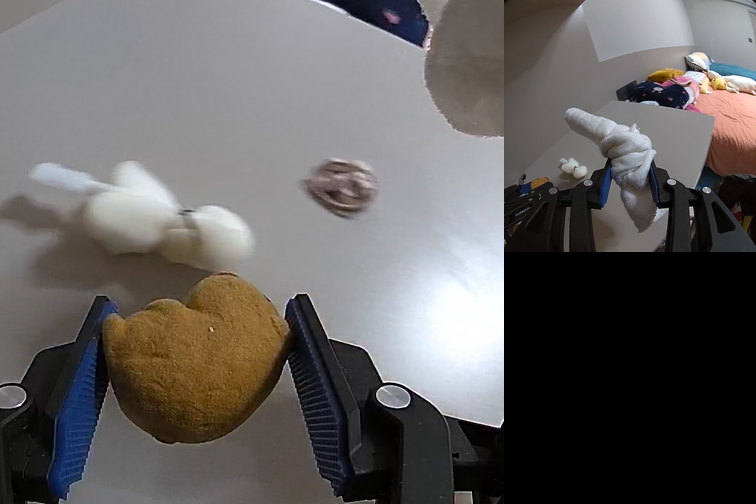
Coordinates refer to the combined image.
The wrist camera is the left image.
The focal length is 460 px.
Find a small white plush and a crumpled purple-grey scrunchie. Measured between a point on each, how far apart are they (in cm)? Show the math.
Small white plush: pixel (157, 225), depth ≈ 21.1 cm
Crumpled purple-grey scrunchie: pixel (339, 188), depth ≈ 26.5 cm
Offset in the image plane ≈ 10.4 cm
Depth offset = 26.5 − 21.1 = 5.4 cm
Straight-line distance = √(offset in the image plane² + depth offset²) = √(10.4² + 5.4²) = 11.7 cm
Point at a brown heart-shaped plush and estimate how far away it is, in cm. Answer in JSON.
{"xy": [195, 374], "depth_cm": 9.2}
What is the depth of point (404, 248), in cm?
25.3
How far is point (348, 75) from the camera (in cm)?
37.0
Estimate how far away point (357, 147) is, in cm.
30.7
